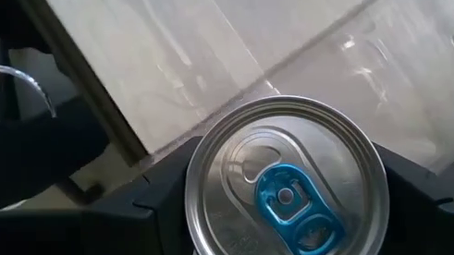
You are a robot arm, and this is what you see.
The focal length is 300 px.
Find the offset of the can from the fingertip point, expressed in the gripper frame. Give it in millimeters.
right 1 mm, down 0 mm, back 25 mm
